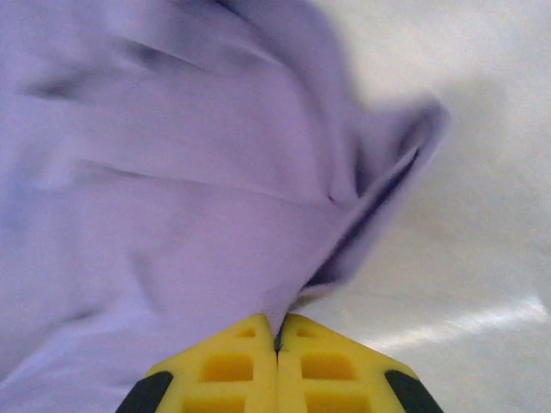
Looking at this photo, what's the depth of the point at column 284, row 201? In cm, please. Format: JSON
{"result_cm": 17.3}

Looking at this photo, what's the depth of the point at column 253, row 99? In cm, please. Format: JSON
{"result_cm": 16.7}

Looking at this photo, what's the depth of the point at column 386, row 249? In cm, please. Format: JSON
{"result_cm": 16.1}

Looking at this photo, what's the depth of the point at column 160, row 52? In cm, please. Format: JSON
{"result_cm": 18.1}

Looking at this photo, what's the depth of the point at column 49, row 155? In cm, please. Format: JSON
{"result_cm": 22.2}

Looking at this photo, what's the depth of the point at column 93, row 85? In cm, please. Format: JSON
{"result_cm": 20.2}

